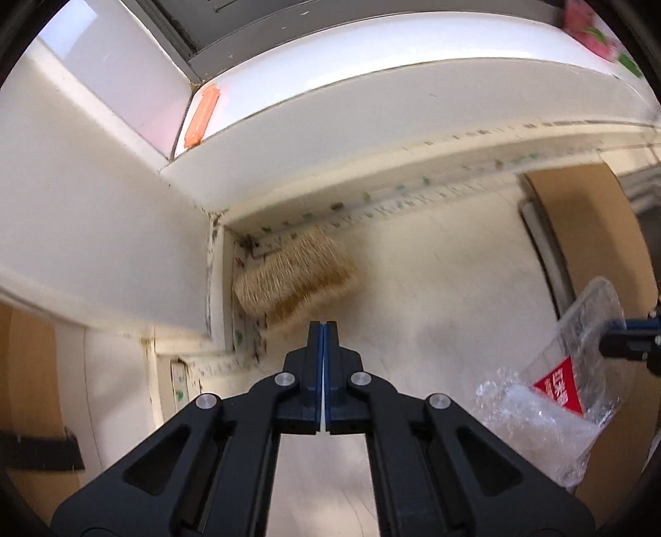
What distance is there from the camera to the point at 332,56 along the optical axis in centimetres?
14.8

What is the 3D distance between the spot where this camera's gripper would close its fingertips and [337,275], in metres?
0.053

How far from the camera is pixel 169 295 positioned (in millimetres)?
142

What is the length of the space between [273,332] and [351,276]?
0.075 meters

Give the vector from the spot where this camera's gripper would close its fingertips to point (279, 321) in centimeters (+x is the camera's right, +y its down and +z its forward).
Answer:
(-3.2, 0.8, 4.5)

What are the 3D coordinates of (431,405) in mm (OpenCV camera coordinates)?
(32, 43, 63)

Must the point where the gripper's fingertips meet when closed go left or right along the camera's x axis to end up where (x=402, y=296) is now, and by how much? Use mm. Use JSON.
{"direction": "right", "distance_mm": 57}

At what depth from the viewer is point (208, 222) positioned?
7.67 inches

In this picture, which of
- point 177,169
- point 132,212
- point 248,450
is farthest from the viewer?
point 177,169

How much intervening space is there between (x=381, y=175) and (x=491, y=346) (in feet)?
0.499

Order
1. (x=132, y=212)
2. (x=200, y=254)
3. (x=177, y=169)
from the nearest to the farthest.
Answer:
(x=132, y=212)
(x=177, y=169)
(x=200, y=254)

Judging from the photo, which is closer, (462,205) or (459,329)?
(459,329)

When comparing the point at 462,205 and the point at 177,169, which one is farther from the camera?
the point at 462,205

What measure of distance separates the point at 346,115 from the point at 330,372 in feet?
0.484

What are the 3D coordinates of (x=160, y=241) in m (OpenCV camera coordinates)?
(-0.108, -0.013, 0.142)

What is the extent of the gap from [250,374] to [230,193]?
0.145m

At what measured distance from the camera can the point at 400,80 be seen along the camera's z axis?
0.125m

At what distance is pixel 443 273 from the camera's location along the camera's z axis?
0.175 metres

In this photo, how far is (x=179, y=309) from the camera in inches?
5.89

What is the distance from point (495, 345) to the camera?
14.5 cm

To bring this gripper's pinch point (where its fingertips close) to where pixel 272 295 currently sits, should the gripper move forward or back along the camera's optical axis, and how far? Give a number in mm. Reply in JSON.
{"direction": "forward", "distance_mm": 42}

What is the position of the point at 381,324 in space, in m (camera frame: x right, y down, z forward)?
(0.041, 0.045, 0.176)

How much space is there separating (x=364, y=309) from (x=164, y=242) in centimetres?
14.9

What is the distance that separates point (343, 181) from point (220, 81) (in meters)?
0.161

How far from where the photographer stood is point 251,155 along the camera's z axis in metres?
0.160

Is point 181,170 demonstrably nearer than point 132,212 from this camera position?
No

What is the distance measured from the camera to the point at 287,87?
5.68 inches
